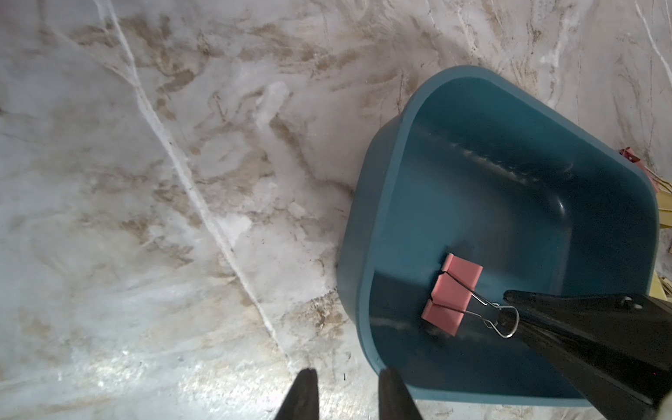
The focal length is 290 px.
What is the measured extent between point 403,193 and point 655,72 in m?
0.368

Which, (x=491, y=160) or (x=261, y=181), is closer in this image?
(x=261, y=181)

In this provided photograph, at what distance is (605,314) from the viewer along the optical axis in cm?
14.4

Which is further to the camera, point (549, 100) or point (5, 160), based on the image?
point (549, 100)

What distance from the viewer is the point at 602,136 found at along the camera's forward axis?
29.4cm

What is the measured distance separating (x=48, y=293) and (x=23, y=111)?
81mm

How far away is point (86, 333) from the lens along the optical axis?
0.507 ft

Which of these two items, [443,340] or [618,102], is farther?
[618,102]

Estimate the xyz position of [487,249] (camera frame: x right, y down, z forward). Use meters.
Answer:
(0.128, 0.031, 0.240)

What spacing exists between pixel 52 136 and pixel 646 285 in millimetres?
381

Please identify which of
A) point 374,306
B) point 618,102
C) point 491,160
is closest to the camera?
point 374,306

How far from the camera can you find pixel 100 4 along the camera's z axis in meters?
0.152

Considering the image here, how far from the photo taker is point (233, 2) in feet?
0.564

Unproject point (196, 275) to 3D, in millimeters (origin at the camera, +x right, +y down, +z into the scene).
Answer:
(-78, 35, 170)

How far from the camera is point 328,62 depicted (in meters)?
0.192

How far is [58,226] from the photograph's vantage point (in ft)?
0.491

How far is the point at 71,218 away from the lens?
5.95 inches

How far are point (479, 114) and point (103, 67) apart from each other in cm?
20.9

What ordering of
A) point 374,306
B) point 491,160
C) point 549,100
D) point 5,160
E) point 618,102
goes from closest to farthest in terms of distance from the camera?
point 5,160
point 374,306
point 491,160
point 549,100
point 618,102

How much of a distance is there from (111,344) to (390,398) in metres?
0.156

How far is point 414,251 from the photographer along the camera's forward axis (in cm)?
21.6

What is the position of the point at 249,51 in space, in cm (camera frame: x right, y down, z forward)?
(-5.0, -8.7, 17.5)
